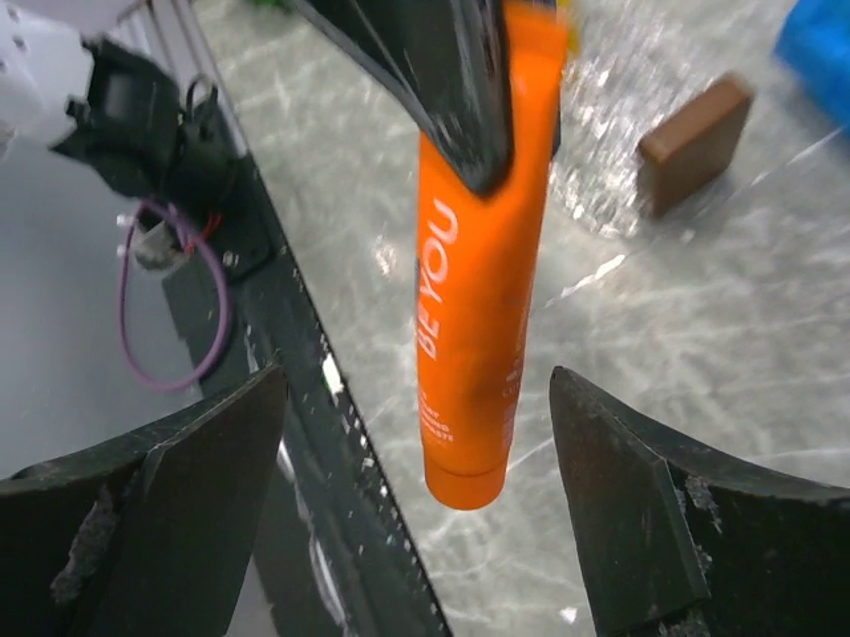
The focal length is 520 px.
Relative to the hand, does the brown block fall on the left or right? Right
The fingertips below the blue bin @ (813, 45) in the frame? Yes
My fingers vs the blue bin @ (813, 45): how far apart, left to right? 21.2cm right
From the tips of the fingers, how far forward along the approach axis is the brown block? 16.4cm
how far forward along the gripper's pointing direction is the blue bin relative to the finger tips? 21.6cm
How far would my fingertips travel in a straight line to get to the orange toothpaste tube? 5.4cm
